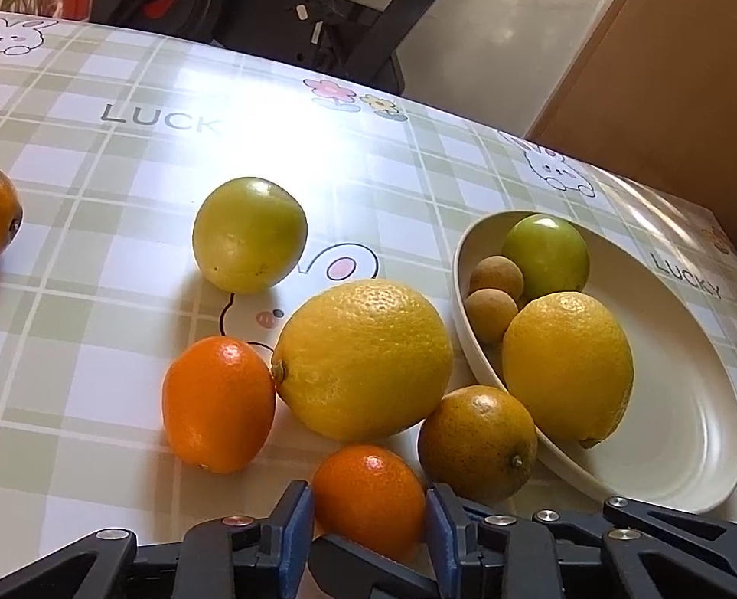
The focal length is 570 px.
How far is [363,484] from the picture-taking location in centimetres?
14.4

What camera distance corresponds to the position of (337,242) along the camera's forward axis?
11.03 inches

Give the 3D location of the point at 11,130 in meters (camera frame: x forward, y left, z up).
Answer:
(0.252, 0.188, 0.095)

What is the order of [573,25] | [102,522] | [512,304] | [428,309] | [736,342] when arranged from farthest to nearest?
1. [573,25]
2. [736,342]
3. [512,304]
4. [428,309]
5. [102,522]

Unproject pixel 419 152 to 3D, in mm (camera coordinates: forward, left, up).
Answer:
(382, -35, 101)

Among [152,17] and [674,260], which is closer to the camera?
[674,260]

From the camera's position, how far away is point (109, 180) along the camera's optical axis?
9.94 inches

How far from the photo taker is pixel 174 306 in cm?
21.7

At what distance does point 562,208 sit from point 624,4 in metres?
0.31

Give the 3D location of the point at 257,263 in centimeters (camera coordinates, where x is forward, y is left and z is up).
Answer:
(21.2, 4.1, 1.4)

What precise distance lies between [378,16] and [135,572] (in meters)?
1.03

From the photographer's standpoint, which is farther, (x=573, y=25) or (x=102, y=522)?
(x=573, y=25)

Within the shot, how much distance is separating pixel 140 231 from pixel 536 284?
7.47 inches

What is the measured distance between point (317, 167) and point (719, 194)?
1.743ft

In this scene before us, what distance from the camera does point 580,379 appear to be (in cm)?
20.9

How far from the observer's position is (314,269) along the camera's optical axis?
10.26 inches

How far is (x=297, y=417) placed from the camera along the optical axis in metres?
0.18

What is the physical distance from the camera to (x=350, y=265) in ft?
0.89

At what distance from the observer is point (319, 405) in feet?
0.58

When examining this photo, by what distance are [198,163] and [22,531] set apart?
203 mm

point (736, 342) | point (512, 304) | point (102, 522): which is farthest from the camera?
point (736, 342)

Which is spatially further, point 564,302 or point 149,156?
point 149,156

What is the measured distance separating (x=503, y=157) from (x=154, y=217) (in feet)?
0.93
